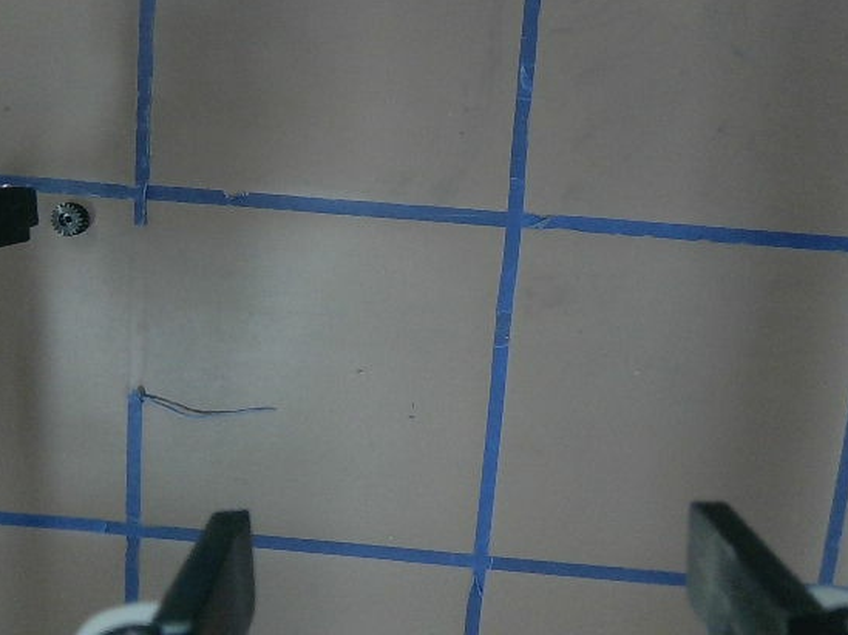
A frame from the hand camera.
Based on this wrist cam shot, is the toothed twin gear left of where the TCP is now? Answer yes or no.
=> Yes
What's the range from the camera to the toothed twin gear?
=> I'd say 475 mm.
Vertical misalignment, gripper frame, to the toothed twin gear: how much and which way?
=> Nudge it 59 mm up.
